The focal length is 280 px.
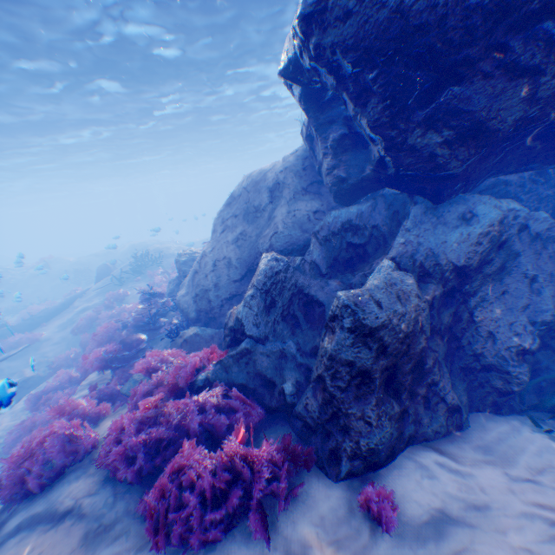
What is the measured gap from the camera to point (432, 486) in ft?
11.0

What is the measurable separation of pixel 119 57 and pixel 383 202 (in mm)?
14677

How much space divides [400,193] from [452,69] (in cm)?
258

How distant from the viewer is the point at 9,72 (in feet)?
40.7

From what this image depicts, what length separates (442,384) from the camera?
14.6 ft

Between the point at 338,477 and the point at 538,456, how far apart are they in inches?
114

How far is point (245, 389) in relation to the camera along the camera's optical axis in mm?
4844

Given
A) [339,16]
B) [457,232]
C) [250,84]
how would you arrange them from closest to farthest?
[339,16], [457,232], [250,84]

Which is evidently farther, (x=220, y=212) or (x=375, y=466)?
(x=220, y=212)

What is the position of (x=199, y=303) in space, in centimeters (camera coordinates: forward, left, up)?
(819, 232, -78)

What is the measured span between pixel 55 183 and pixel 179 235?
30403mm

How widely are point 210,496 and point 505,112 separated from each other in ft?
19.3

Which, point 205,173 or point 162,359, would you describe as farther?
point 205,173

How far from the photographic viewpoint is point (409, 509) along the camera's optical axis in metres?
3.10

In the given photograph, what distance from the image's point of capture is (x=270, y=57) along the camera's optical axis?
15.6m

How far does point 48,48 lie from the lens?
1137 centimetres

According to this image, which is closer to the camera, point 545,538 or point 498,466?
point 545,538

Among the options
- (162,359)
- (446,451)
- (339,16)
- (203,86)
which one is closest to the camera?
(339,16)

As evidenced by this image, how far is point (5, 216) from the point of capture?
73.2 metres

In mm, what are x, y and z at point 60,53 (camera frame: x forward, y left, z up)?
(11773, 9216, 9511)

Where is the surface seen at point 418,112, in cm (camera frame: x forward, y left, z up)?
(420, -213, 250)

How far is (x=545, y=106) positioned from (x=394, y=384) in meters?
4.15

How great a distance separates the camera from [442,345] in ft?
15.8
